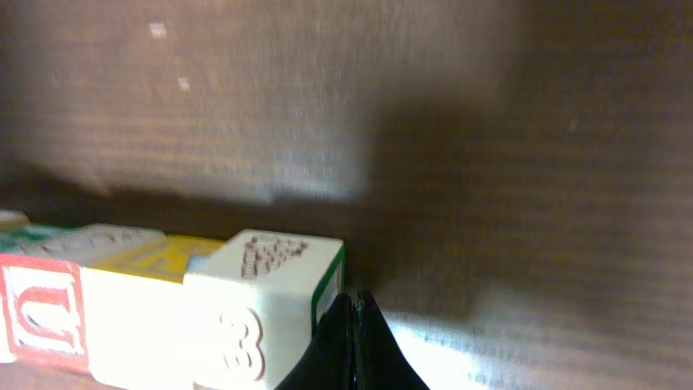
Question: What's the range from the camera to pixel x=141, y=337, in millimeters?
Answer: Around 90 mm.

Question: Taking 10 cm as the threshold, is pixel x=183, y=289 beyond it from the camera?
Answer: No.

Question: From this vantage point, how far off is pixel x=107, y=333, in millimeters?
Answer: Around 92 mm.

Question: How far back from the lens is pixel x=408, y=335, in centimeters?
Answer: Around 10.0 cm.

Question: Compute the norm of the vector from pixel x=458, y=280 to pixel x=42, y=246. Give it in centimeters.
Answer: Around 11.9 cm.

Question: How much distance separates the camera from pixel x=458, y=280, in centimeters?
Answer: Around 9.5 cm.

